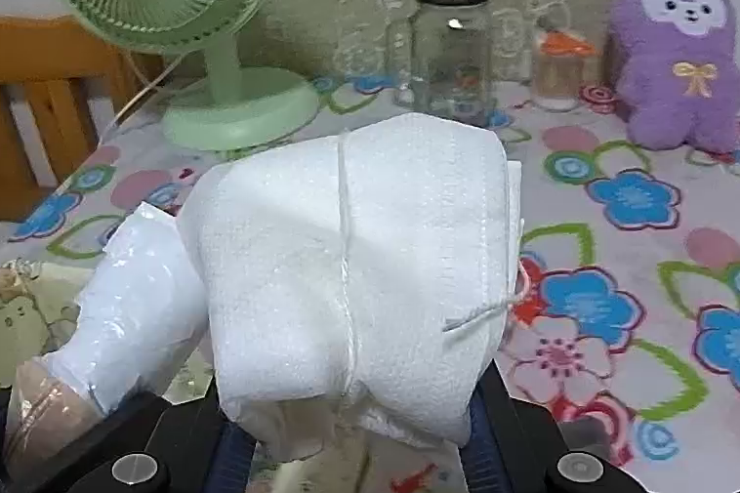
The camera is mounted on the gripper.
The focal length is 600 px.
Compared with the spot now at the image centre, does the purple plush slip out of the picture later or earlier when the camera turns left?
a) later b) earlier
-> b
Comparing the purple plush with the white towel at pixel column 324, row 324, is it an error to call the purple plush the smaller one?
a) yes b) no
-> a
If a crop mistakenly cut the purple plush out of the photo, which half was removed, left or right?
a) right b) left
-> a
